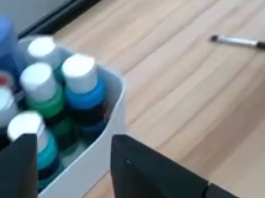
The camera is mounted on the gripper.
Say which is nearer to the lens: the surface at [170, 112] or the surface at [109, 129]. surface at [109, 129]
Is the surface at [144, 190] nearer to the camera than the surface at [52, 86], or the other way round? surface at [144, 190]
Pick the nearer of the surface at [137, 166] and the surface at [70, 156]. surface at [137, 166]
Judging from the image, how far is the surface at [52, 86] from the surface at [170, 112]? Give it in cm. 13.7
